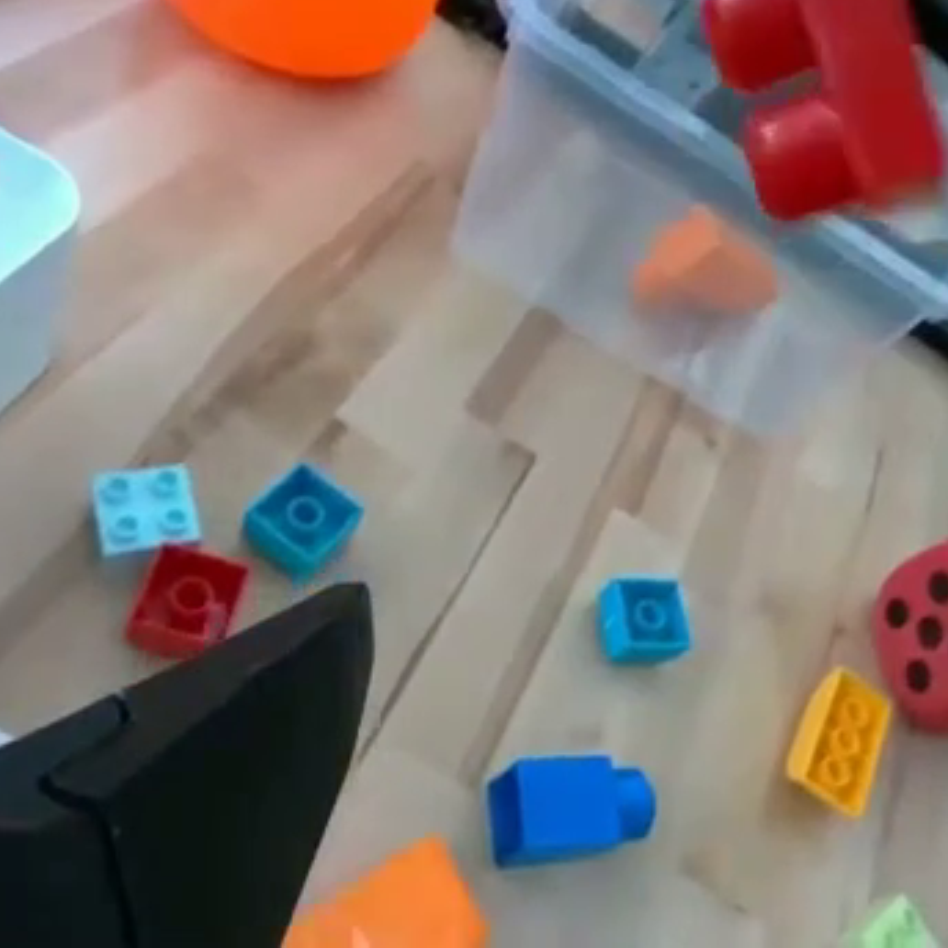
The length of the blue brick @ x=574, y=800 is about 61 millimetres.
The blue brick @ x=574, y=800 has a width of 34 millimetres.
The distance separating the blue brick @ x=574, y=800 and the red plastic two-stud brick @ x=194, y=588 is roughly 153 millimetres.
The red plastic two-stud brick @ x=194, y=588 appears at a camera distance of 310 millimetres.
